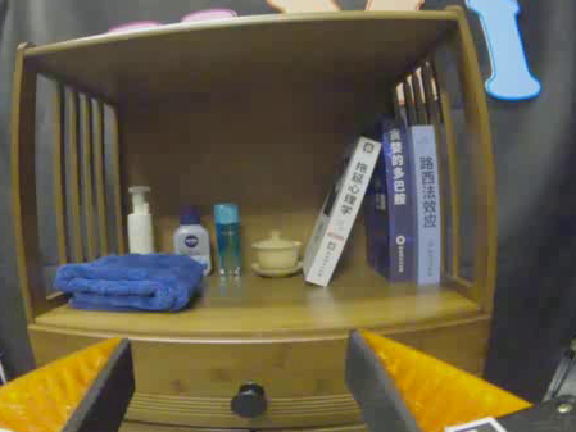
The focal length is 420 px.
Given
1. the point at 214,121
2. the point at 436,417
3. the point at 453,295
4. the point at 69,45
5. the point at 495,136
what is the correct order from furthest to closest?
the point at 495,136 → the point at 214,121 → the point at 453,295 → the point at 69,45 → the point at 436,417

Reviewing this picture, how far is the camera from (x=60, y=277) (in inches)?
18.97

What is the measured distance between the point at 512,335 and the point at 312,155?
0.74 meters

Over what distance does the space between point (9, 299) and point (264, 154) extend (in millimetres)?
669

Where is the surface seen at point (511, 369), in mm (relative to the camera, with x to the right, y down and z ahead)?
(613, 485, 950)

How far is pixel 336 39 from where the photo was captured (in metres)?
0.49

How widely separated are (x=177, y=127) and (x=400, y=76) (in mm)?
431

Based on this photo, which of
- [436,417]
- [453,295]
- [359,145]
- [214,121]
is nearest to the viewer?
[436,417]

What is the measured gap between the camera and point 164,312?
50.0cm

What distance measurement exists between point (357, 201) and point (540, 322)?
753mm

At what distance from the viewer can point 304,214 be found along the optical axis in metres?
0.79

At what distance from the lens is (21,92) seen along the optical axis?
0.42 metres

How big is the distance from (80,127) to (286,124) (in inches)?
14.87

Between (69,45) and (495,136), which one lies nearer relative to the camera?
(69,45)

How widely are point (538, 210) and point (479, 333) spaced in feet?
1.97

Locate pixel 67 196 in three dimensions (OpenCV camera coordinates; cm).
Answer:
(-33.1, -2.8, 57.2)

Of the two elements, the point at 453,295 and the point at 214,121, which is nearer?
the point at 453,295

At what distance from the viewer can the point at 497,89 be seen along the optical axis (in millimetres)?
845

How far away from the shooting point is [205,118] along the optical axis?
2.531ft

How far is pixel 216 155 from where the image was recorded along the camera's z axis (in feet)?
2.55

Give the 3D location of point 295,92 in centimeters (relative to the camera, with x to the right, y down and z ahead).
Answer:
(1.8, -26.3, 75.7)

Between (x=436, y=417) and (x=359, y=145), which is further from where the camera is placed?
(x=359, y=145)

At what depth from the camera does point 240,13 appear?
81.2 centimetres
